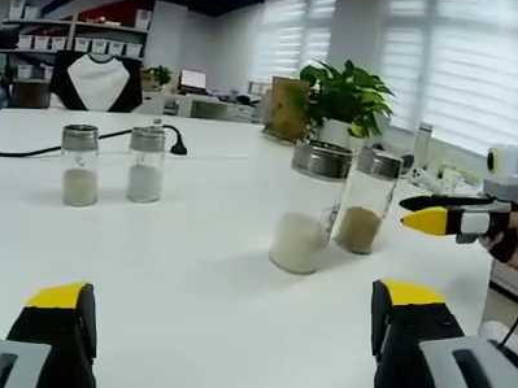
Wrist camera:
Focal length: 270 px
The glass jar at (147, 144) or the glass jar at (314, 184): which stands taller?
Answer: The glass jar at (314, 184) is taller.
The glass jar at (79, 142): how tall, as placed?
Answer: It's 8.9 cm tall.
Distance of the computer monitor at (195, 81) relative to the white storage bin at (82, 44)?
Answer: Just about 237.5 cm.
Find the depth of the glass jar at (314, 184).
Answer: It's about 22.5 cm away.
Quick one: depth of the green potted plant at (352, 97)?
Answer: About 87.0 cm.
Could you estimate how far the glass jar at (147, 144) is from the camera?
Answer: It's roughly 31.1 cm from the lens.
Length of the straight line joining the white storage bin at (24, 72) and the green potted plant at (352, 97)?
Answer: 491.7 cm
